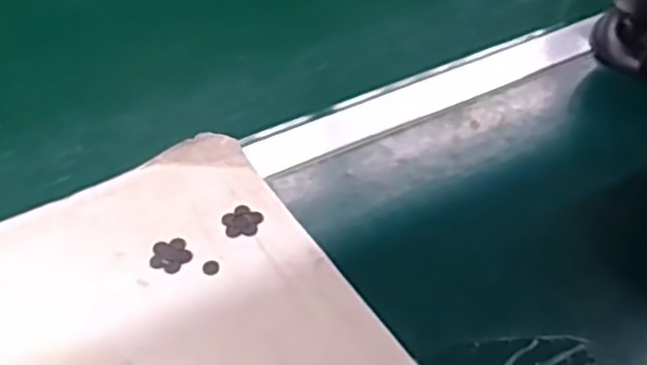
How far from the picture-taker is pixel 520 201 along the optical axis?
0.569 m

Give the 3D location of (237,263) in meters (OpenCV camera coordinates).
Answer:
(-0.055, 0.051, 0.461)

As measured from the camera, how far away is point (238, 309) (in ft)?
1.428

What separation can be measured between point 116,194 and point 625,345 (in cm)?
35.8

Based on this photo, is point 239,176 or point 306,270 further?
point 239,176

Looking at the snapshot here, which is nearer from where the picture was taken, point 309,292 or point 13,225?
point 309,292

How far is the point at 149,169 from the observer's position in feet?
1.709

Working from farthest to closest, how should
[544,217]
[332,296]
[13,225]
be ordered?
[544,217] → [13,225] → [332,296]

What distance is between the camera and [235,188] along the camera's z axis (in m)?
0.504

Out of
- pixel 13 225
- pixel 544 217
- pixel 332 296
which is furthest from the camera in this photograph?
pixel 544 217

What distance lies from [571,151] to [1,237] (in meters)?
0.411

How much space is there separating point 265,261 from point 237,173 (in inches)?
3.19

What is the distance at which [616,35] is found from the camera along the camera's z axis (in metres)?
0.633

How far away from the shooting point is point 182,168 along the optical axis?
0.519 m

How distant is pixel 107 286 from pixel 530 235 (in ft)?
1.019

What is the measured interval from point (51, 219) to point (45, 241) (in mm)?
21

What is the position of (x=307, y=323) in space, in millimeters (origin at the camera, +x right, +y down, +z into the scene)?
(-9, 81, 422)

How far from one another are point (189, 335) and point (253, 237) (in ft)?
0.266

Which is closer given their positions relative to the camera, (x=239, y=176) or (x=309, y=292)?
(x=309, y=292)

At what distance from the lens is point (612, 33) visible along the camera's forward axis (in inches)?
24.96

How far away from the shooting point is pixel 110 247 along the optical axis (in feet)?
1.547

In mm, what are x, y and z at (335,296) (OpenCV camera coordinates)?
(7, 67, 434)

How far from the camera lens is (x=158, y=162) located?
52.4cm
